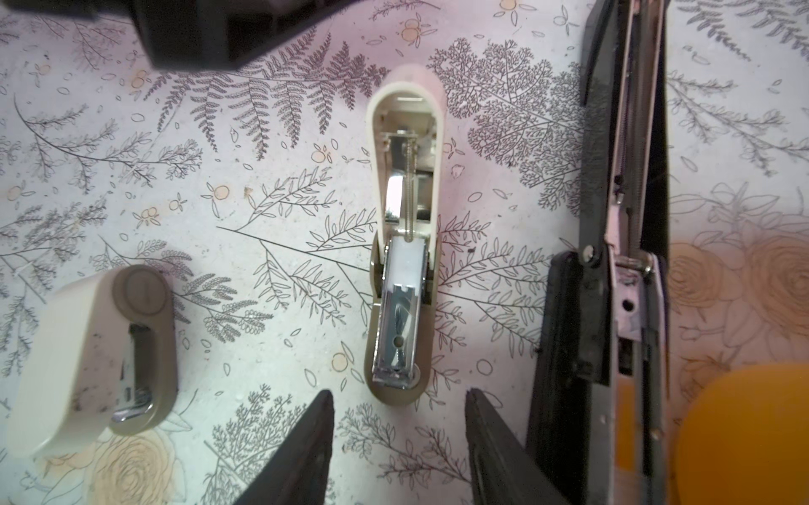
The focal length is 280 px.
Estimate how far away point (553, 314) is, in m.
0.116
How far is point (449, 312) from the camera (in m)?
0.126
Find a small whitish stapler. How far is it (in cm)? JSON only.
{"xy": [99, 372], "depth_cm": 10.4}
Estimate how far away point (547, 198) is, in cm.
13.5
